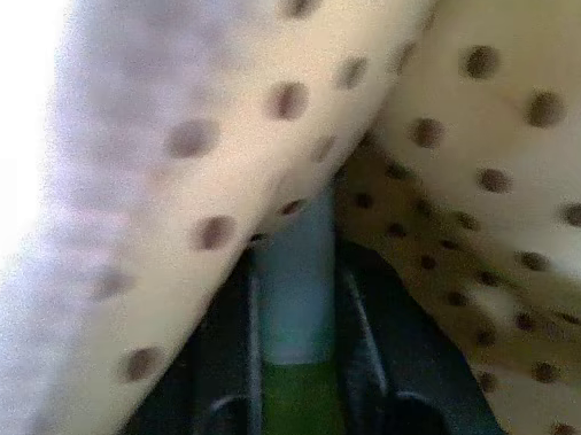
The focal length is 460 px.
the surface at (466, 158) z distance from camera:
6 centimeters.
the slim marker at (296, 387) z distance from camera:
8 centimeters.
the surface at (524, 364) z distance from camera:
9 centimeters.
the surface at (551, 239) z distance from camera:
6 centimeters.
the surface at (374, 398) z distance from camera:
6 centimeters.
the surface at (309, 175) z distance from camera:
7 centimeters.
